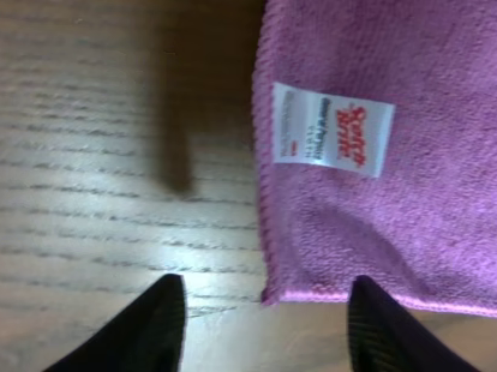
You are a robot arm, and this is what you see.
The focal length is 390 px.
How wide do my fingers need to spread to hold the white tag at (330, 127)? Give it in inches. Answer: 0.8 in
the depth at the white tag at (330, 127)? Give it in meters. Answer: 0.109 m
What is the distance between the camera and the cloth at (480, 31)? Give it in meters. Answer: 0.105 m
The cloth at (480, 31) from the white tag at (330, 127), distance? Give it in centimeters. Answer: 4.8 cm
